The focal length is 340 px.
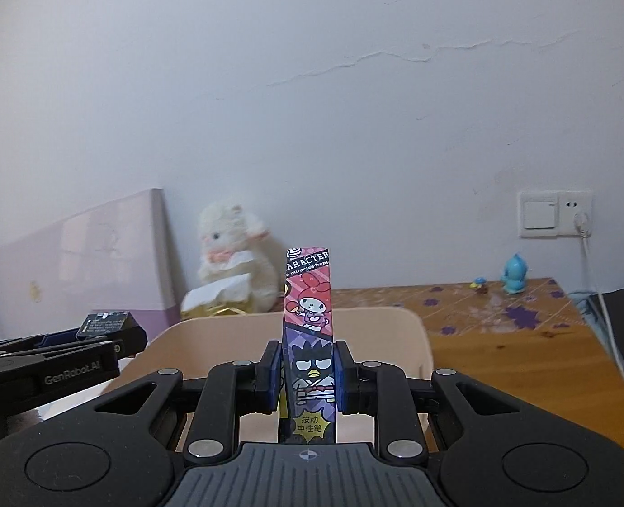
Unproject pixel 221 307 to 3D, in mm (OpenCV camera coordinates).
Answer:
(-152, 90, 547)

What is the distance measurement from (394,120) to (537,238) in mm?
361

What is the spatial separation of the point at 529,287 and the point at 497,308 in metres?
0.113

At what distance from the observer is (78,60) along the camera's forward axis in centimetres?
72.9

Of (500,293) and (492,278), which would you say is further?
(492,278)

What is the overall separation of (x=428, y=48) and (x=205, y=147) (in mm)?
509

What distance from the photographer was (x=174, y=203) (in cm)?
76.7

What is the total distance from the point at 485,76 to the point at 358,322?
0.507m

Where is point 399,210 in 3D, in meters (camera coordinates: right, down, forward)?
(0.167, -0.082, 0.629)

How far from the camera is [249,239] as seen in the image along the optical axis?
0.645 m

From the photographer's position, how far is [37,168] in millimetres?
902

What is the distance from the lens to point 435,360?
42.2 cm

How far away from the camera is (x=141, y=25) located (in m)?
0.644

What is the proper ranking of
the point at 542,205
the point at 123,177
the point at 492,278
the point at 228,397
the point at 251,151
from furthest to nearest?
the point at 123,177, the point at 251,151, the point at 492,278, the point at 542,205, the point at 228,397

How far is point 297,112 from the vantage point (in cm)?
62.5

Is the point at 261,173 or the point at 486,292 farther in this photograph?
the point at 261,173

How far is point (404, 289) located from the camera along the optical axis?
2.152 feet
